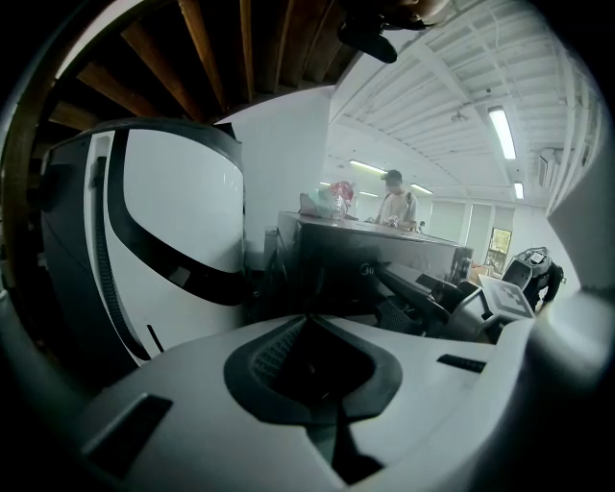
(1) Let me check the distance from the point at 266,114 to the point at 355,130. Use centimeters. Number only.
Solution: 181.2
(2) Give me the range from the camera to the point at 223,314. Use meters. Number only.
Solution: 0.335
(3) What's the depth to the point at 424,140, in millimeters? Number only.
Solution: 1926
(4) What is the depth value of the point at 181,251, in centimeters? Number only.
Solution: 25.2
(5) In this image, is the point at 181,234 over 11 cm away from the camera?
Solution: yes
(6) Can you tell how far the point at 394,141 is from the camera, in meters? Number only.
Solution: 2.289
